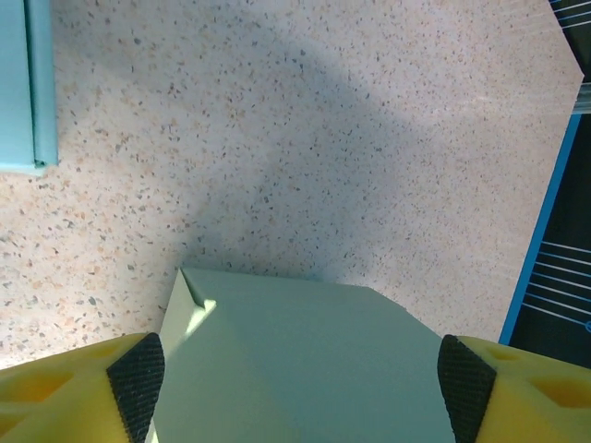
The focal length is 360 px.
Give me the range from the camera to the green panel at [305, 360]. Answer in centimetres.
The green panel at [305, 360] is at a depth of 14.7 centimetres.
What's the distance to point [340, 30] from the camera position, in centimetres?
The camera is separated from point [340, 30] by 26.6 centimetres.
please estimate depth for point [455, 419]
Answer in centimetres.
The camera sees point [455, 419] at a depth of 8.6 centimetres.
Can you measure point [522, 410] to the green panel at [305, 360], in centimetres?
The distance separating point [522, 410] and the green panel at [305, 360] is roughly 9.6 centimetres.
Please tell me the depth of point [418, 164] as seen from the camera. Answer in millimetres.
Point [418, 164] is at a depth of 352 millimetres.
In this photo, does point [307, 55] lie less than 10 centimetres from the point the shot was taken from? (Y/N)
N
